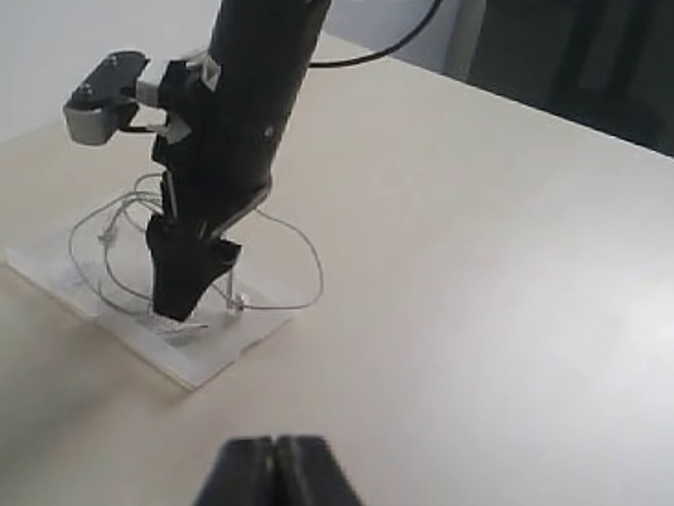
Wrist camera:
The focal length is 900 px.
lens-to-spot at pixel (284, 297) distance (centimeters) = 65
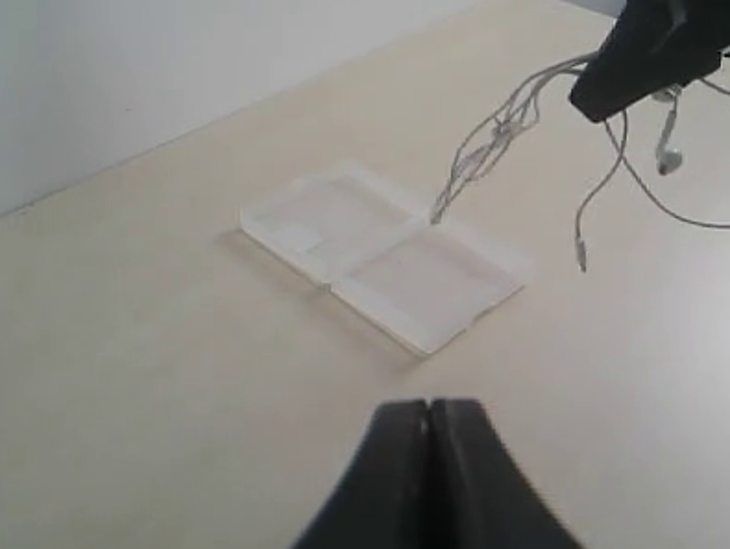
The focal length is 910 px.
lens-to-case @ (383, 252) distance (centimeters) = 64
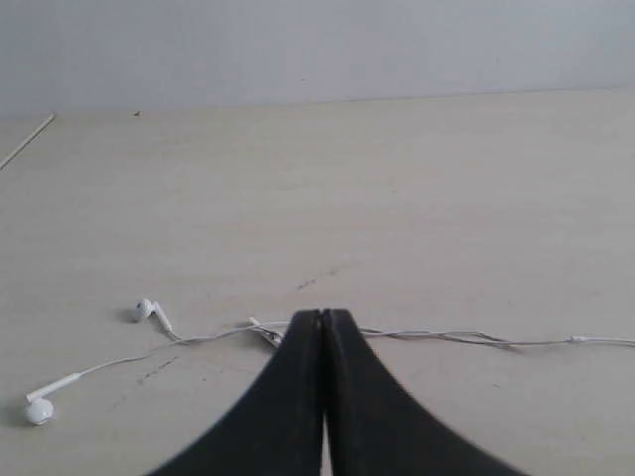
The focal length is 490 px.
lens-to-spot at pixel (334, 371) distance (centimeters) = 9
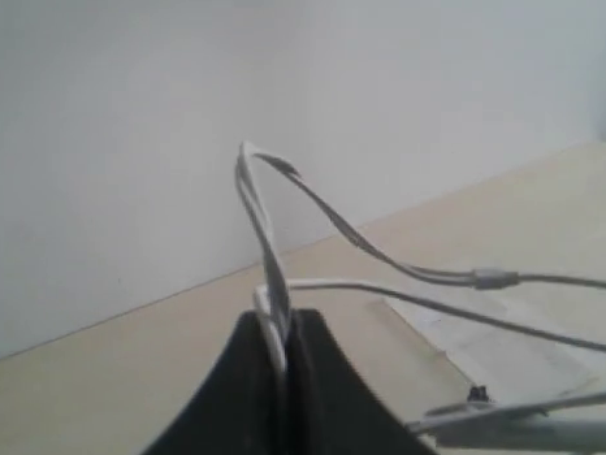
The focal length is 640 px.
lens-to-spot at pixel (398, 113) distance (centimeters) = 76
